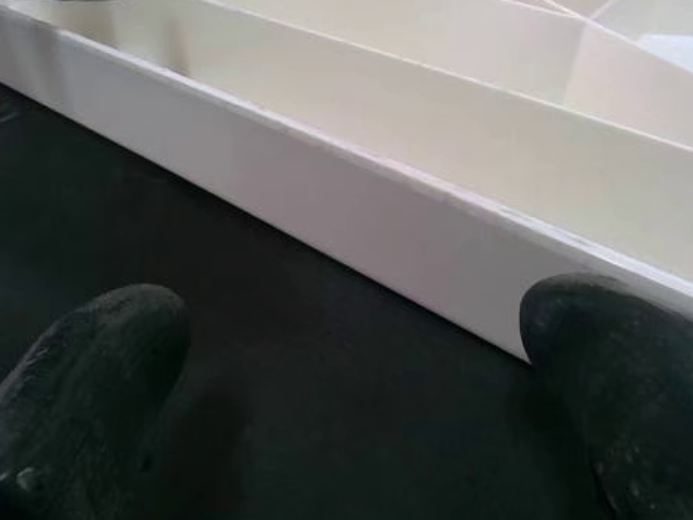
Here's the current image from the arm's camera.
[request] Camera-to-side wall seen at (322, 207) range in inches? Return JSON.
[reply] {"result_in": 5.3}
[request] Distance of the surface at (381, 391) from the lens in inches? Return JSON.
[reply] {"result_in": 5.2}
[request] How far does the surface at (400, 453) lie from the point of view of this shot in inches? Return JSON.
[reply] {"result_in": 5.0}
[request] The surface at (599, 275) — depth in inches? Return JSON.
[reply] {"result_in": 3.8}
[request] Tell me the distance from the camera to the surface at (5, 28). In inches, please. Return JSON.
[reply] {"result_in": 7.8}
[request] Which one is closer to the lens, the surface at (336, 470) or the surface at (127, 206), in this image? Return JSON.
[reply] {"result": "surface at (336, 470)"}
[request] Roughly how far is the side wall seen at (322, 207) from the surface at (127, 206) in the actual scene in inches? Return JSON.
[reply] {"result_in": 2.9}
[request] How much distance separates the camera from the surface at (159, 93) in inches? Return JSON.
[reply] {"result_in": 6.0}
